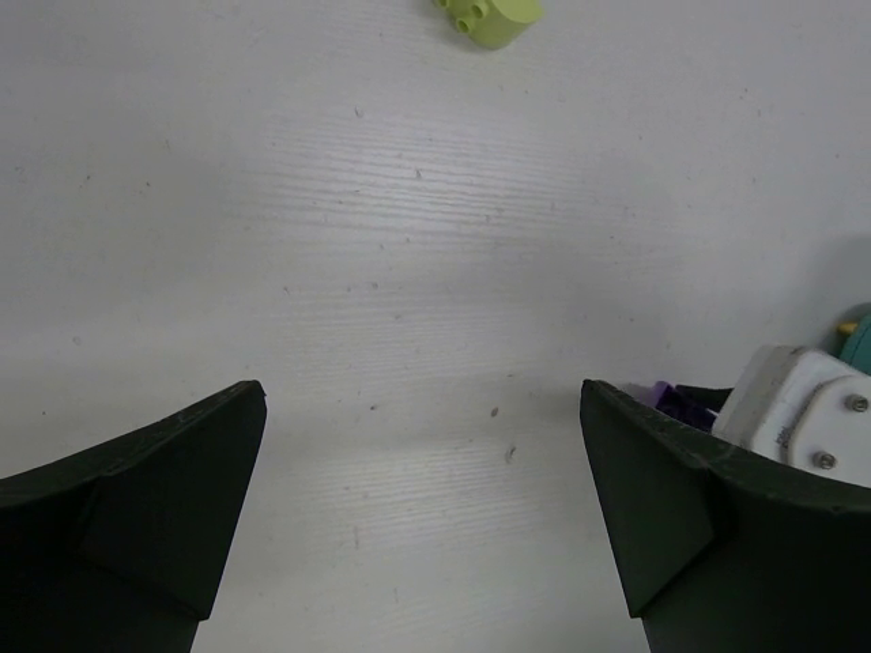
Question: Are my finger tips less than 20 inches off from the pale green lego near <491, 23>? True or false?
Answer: true

